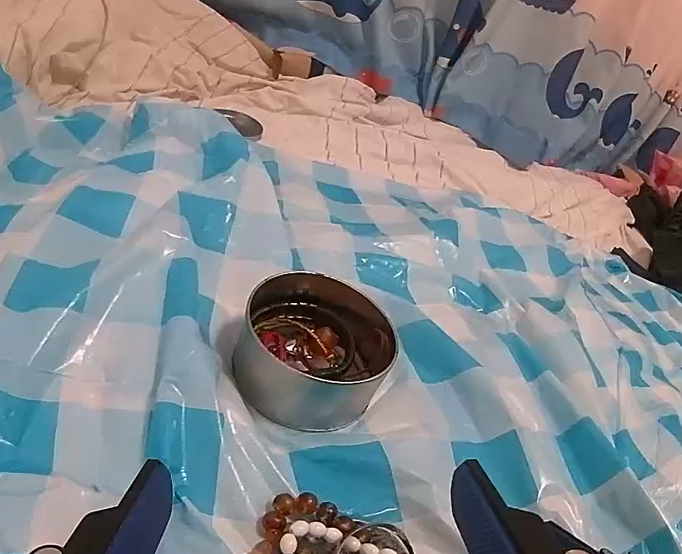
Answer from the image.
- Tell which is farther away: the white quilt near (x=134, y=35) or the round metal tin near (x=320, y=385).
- The white quilt is farther.
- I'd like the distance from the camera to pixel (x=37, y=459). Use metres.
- Roughly 0.188 m from the viewpoint.
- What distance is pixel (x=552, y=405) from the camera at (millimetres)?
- I'd estimate 339 mm.
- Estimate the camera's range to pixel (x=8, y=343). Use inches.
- Maybe 7.9 in.
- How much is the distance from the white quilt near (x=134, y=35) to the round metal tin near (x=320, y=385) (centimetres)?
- About 81.3 cm.
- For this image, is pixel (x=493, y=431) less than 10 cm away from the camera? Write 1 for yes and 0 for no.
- 0
